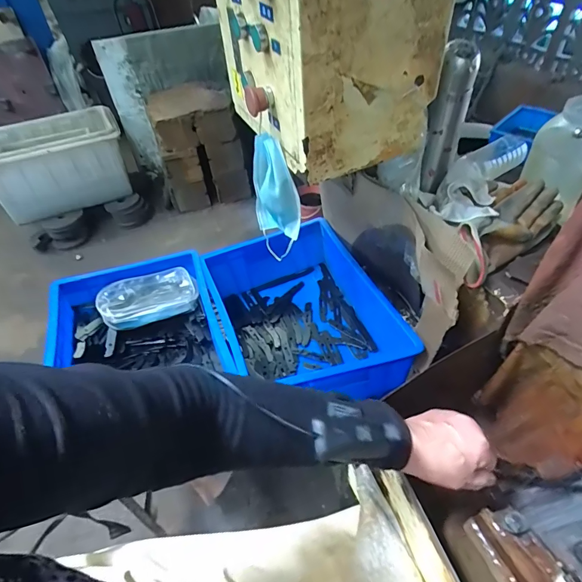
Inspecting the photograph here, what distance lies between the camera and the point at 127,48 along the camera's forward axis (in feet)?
6.278

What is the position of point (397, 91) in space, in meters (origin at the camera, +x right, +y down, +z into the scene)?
(0.136, -0.254, 0.489)

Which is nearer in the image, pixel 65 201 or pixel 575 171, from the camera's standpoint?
pixel 575 171

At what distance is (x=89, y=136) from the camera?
1.888m

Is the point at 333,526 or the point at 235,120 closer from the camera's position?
the point at 333,526

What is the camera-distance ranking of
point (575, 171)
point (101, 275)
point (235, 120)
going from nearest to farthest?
point (575, 171), point (101, 275), point (235, 120)

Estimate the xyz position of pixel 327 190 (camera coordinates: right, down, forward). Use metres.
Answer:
(0.079, -0.216, 0.829)

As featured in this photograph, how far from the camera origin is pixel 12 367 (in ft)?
0.739

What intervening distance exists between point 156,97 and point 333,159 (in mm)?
1862

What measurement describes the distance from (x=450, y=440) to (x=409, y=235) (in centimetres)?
37.3

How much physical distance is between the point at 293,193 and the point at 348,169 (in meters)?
0.102

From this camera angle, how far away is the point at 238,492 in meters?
1.188

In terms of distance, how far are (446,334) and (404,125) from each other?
0.324 m

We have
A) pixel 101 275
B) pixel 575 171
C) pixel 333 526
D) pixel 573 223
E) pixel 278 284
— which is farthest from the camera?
pixel 278 284

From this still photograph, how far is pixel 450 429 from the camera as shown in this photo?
1.305 ft

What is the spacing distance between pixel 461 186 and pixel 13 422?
623mm

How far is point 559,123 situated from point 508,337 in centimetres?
37.4

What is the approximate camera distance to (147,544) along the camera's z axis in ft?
1.462

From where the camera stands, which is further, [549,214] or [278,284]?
[278,284]

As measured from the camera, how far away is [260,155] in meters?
0.610

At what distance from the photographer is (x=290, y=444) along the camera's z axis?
0.335m

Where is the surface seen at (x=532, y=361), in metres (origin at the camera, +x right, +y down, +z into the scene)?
(0.318, 0.093, 0.508)

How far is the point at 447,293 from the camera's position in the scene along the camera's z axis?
55.6 cm
